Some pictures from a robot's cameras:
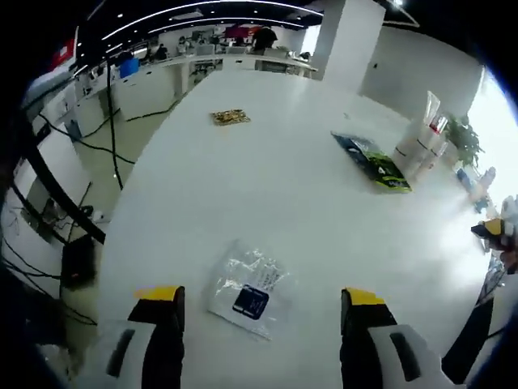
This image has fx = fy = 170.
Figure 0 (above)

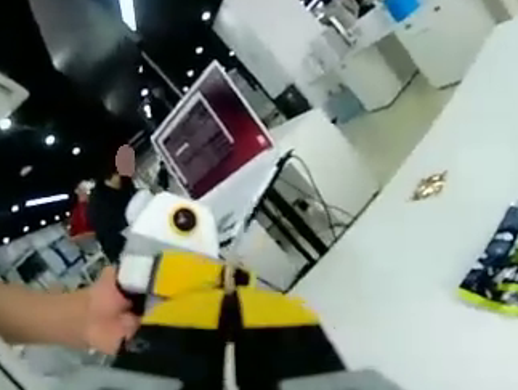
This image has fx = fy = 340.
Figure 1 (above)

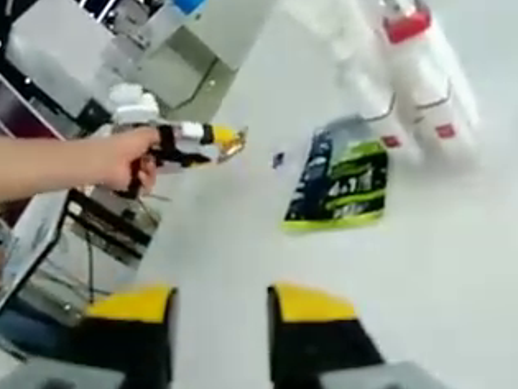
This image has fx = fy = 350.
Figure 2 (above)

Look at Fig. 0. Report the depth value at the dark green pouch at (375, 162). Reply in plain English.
Relative to the camera, the dark green pouch at (375, 162) sits at a depth of 244 mm.
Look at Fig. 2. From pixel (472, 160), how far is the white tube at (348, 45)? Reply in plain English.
The distance separating pixel (472, 160) and the white tube at (348, 45) is roughly 144 mm.
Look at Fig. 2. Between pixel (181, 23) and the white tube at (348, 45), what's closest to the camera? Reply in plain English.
Out of pixel (181, 23) and the white tube at (348, 45), closest to the camera is the white tube at (348, 45).
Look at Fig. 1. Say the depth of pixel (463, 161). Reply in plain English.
Pixel (463, 161) has a depth from the camera of 504 mm.
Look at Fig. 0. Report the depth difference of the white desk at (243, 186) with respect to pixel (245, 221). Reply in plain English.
The white desk at (243, 186) is more remote from the camera than pixel (245, 221) by 24 mm.
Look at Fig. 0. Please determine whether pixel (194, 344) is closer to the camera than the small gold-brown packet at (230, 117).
Yes
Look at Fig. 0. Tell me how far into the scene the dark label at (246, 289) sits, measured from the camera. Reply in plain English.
The distance between the lens and the dark label at (246, 289) is 124 mm.
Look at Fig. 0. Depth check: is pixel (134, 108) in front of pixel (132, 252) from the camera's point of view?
No
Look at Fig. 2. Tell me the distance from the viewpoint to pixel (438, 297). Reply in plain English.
Along the camera's viewing axis, pixel (438, 297) is 218 mm out.
